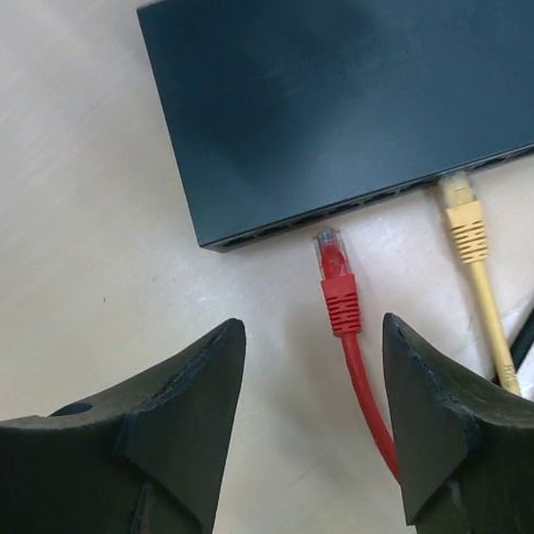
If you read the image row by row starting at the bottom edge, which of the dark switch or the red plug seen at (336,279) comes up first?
the red plug

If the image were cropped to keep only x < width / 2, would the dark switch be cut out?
yes

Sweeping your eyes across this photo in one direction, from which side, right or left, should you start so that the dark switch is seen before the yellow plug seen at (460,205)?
left

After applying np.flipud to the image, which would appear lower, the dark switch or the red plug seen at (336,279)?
the dark switch

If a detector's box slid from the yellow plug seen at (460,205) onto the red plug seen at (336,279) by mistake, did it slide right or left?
left

